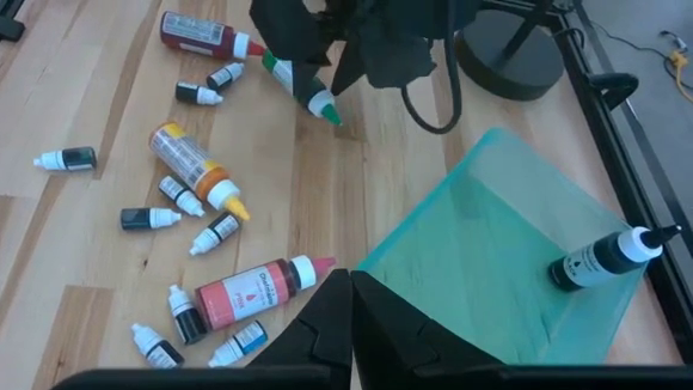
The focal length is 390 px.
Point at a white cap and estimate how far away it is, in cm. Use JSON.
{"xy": [304, 264], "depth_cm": 32.7}
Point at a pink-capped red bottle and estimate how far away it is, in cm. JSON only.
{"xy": [203, 36], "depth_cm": 42.8}
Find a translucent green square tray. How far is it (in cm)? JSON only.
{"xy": [506, 215], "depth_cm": 42.8}
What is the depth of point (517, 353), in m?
0.36
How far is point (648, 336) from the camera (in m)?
0.39
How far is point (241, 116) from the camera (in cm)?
42.2
